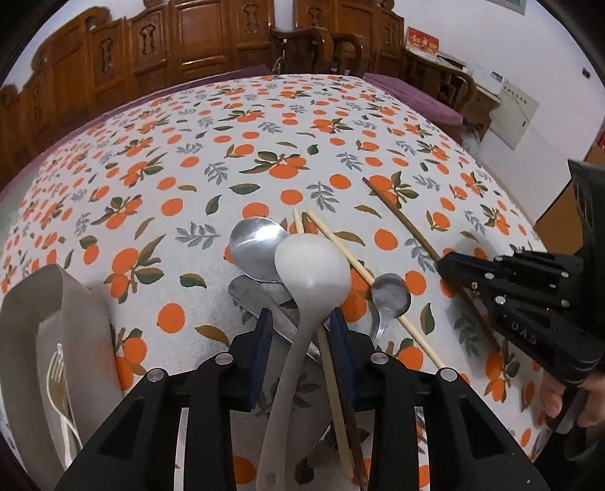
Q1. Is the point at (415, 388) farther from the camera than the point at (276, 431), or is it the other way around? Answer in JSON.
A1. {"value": "point at (276, 431)"}

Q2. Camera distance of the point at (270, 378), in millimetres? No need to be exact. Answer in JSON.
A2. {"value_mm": 122}

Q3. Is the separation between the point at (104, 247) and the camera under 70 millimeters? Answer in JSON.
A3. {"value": false}

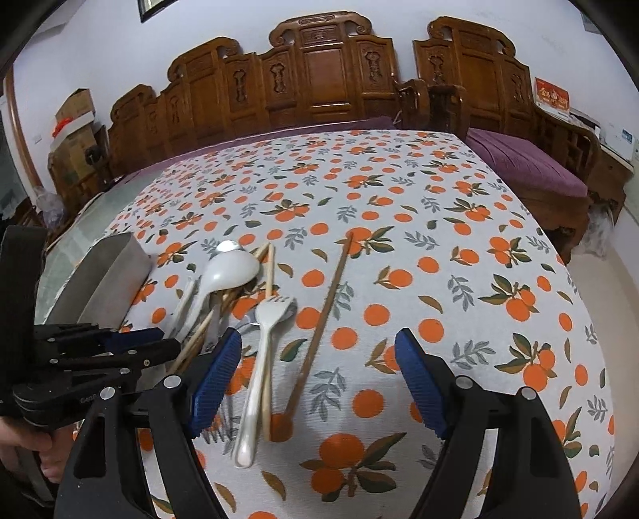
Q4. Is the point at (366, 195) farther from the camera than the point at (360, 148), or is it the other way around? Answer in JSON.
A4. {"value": "point at (360, 148)"}

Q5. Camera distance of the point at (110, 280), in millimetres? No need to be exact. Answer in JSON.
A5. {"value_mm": 206}

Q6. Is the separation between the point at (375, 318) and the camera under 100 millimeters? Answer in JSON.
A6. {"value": false}

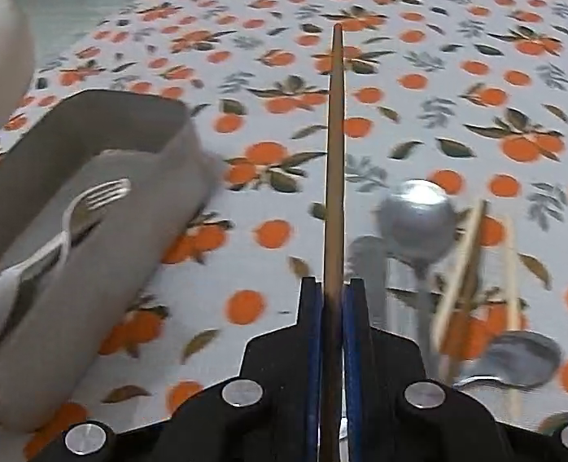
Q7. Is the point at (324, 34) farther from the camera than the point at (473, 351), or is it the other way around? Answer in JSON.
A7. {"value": "point at (324, 34)"}

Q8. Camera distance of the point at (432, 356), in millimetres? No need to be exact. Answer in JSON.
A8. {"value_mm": 215}

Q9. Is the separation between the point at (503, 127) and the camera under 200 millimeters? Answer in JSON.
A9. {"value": false}

